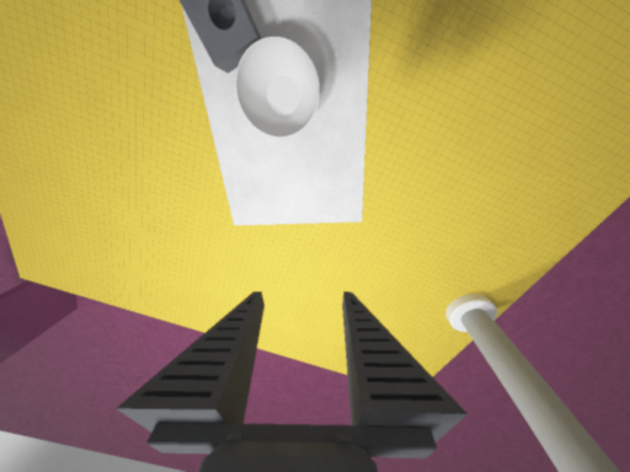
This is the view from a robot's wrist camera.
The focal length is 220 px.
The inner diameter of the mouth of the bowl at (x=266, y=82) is 103 mm.
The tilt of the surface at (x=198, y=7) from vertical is 90°.
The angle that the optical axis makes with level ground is 63°.
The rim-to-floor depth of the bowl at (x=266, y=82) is 40 mm.
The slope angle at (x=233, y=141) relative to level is 0°.
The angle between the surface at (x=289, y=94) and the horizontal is 0°.
